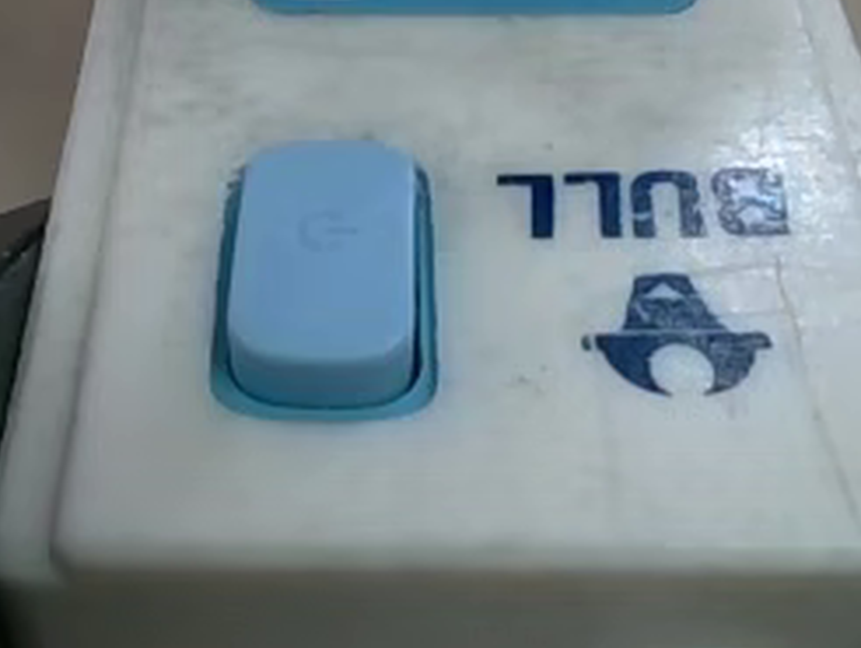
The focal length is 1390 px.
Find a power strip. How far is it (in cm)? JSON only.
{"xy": [691, 492], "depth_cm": 7.4}
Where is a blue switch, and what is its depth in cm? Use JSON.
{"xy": [323, 331], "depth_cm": 7.9}
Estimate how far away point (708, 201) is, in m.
0.089
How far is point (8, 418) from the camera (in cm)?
8.0
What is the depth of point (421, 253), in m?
0.085
